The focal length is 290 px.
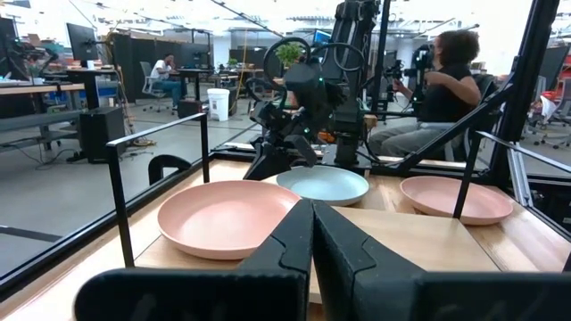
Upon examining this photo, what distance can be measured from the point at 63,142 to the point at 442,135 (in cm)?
467.9

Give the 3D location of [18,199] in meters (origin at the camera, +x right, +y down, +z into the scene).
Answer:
(-2.250, 0.301, 2.388)

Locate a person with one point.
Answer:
(445, 82)

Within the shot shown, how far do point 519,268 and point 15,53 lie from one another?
4027 mm

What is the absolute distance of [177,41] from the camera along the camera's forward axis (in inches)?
179.71

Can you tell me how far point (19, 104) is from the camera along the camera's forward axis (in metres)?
3.175

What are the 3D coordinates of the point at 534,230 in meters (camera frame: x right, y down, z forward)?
(0.436, 0.119, 0.504)

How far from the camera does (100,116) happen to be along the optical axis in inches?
129.49

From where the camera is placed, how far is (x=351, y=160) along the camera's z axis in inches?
29.39

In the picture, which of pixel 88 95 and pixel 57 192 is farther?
pixel 88 95

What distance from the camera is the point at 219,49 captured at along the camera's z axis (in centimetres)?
458.7

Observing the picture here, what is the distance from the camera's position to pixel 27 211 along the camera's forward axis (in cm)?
220.7

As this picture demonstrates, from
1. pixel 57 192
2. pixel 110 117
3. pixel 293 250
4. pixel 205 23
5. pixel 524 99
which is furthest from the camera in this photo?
pixel 205 23

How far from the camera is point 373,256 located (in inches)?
2.51

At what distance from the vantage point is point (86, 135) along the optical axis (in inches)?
130.56

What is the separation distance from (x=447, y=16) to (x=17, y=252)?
15.755ft

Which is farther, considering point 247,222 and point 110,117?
point 110,117

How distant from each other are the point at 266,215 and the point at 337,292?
362mm
